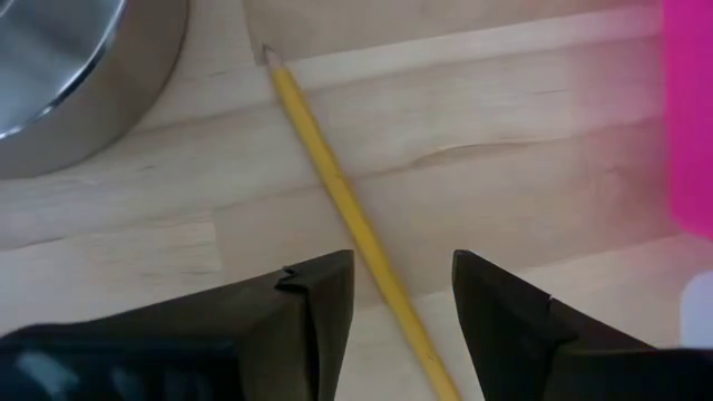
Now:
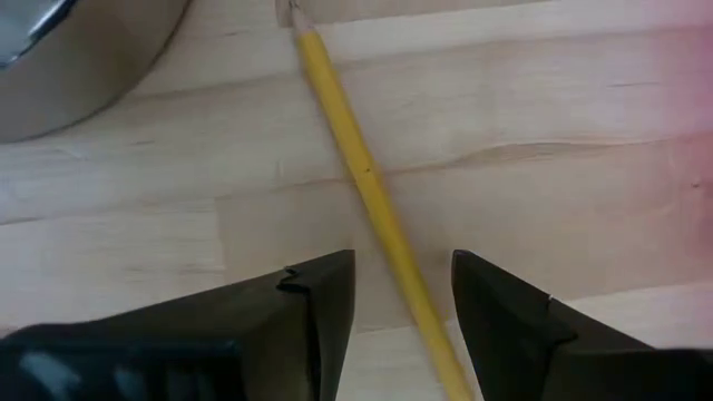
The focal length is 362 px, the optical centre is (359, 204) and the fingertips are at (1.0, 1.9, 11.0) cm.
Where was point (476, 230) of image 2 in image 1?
[434, 220]
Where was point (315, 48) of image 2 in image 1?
[286, 80]
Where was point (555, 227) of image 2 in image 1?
[499, 213]
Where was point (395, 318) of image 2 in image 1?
[368, 300]
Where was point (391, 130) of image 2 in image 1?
[353, 143]
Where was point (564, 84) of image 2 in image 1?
[493, 95]
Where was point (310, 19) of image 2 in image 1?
[280, 58]
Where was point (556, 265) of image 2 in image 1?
[504, 244]
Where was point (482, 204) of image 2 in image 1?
[437, 198]
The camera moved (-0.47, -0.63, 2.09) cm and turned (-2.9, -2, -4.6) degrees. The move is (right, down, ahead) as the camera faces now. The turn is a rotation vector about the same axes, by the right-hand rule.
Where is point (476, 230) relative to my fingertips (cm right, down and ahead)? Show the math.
Same point in image 1: (434, 220)
Lens distortion: small
With the camera's turn undone = (434, 220) rotated by (2.9, 2, 4.6) degrees = (446, 208)
Parallax in x = 446 - 476 = -30 px
Pixels from centre = 446 - 359 = 87 px
Depth = (focal length * move right - pixels from centre * move ahead) / parallax = (362 * (-0.47) - 87 * 2.09) / (-30) = (-170.14 - 181.83) / (-30) = -351.97 / (-30) = 11.7 cm
Right of the camera = (x - centre x) * depth / focal length = (476 - 359) * 11.7 / 362 = 3.8 cm
Down from the camera = (y - centre y) * depth / focal length = (230 - 204) * 11.7 / 362 = 0.8 cm
From the fingertips = (right, down, depth) - fingertips = (3.8, 0.8, 11.7) - (1.0, 1.9, 11.0) = (2.8, -1.1, 0.7) cm
If I closed now, would that point be between the fingertips? maybe
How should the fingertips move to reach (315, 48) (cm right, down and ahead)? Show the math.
Same point in image 1: (286, 80)
Lens distortion: small
With the camera's turn undone = (286, 80) rotated by (2.9, 2, 4.6) degrees = (309, 55)
Parallax in y = 55 - 48 = 7 px, too small to triangulate
Estimated depth ~ 10.2 cm
Right of the camera = (x - centre x) * depth / focal length = (315 - 359) * 10.2 / 362 = -1.2 cm
Down from the camera = (y - centre y) * depth / focal length = (48 - 204) * 10.2 / 362 = -4.4 cm
From the fingertips = (right, down, depth) - fingertips = (-1.2, -4.4, 10.2) - (1.0, 1.9, 11.0) = (-2.2, -6.3, -0.8) cm
If I closed now, would that point be between the fingertips? no
